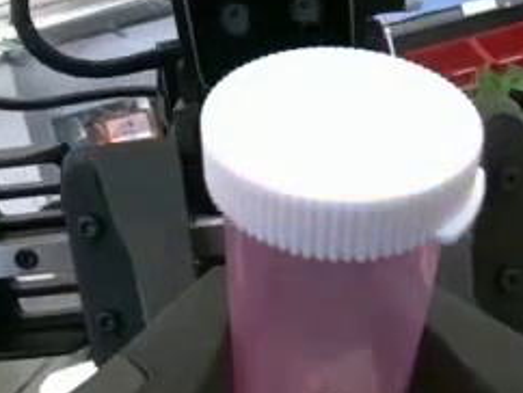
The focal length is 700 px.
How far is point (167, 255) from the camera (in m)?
0.153
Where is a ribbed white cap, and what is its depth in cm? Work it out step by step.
Position in the image: (342, 132)
Edge pixels: (204, 154), (480, 154)
Apparent span = 480 − 204 = 276 px
Actual span ≈ 2.6 cm
Depth = focal length × actual span ÷ apparent span = 700 × 2.6 ÷ 276 = 6.6 cm
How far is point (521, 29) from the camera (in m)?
4.626
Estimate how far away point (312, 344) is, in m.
0.075
